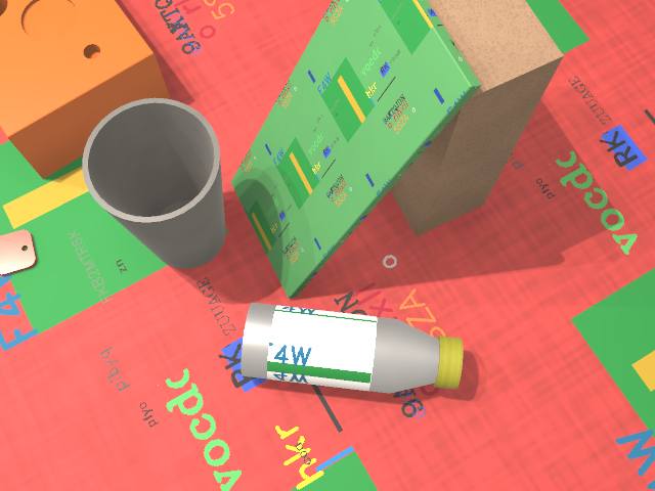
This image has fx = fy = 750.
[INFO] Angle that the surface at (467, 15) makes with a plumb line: 90 deg
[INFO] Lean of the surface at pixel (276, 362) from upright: 47 deg
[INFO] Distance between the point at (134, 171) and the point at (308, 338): 14.0 cm
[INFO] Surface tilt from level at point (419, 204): 90 deg
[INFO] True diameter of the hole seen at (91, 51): 1.1 cm
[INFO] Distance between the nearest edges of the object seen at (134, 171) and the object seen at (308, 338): 4.3 cm
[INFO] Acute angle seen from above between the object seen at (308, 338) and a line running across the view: 7 deg
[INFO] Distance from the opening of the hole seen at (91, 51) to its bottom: 0.9 cm
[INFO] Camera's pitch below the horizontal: 71 deg
